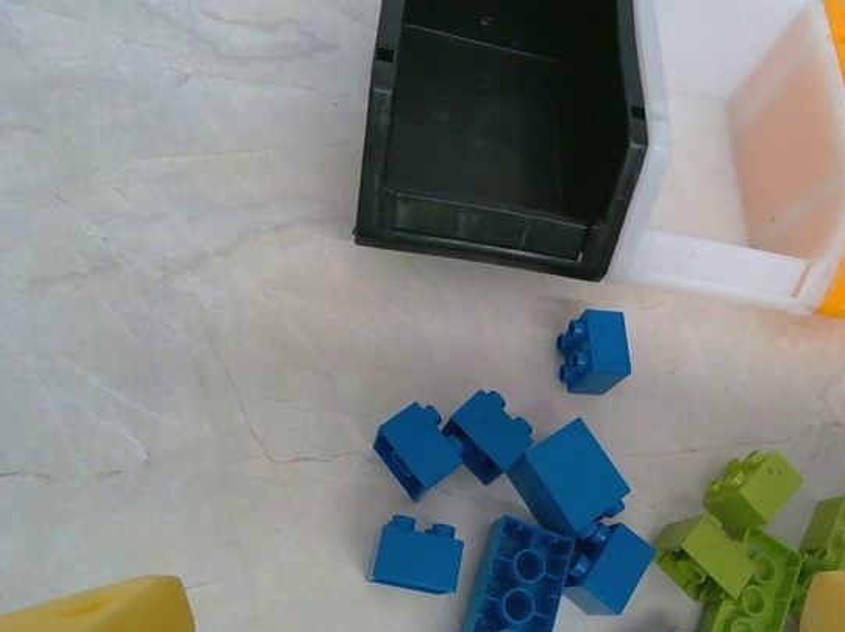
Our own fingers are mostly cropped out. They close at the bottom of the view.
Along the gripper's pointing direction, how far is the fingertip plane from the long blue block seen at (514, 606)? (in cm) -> That'd be 11.0cm.
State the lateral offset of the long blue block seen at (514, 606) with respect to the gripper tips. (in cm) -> 0.9cm to the right to line up with the long blue block seen at (514, 606).
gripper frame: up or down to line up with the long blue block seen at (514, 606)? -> For pointing at the long blue block seen at (514, 606), the required vertical shift in gripper coordinates is down.
